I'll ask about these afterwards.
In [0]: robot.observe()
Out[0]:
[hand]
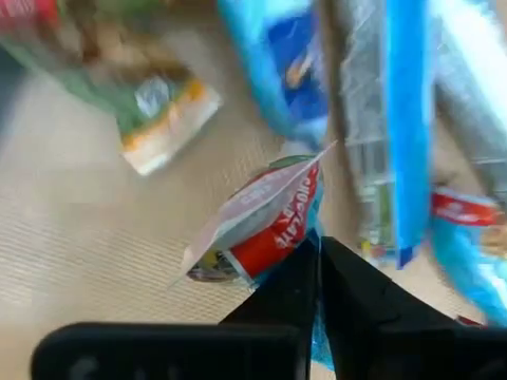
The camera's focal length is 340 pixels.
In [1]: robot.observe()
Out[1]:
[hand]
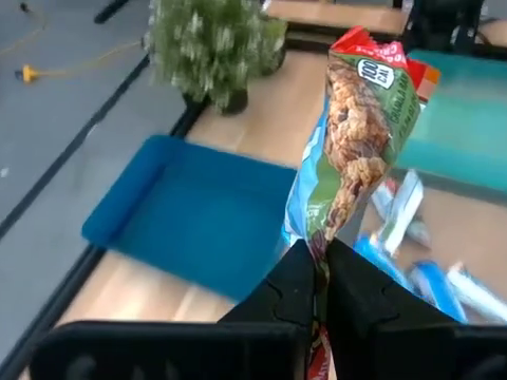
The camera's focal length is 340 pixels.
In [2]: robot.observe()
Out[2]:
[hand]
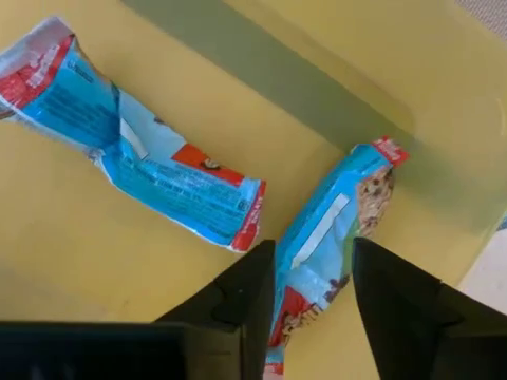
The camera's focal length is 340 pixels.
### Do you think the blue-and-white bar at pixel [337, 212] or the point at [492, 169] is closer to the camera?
the blue-and-white bar at pixel [337, 212]

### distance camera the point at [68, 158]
161mm

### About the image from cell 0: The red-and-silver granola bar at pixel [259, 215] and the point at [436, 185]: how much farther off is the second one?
67mm

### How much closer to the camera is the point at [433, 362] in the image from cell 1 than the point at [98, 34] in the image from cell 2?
116mm

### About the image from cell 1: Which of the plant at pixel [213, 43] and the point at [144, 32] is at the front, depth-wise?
the plant at pixel [213, 43]

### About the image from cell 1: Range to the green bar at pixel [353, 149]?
97mm

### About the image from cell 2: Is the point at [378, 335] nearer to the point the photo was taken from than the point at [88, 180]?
yes

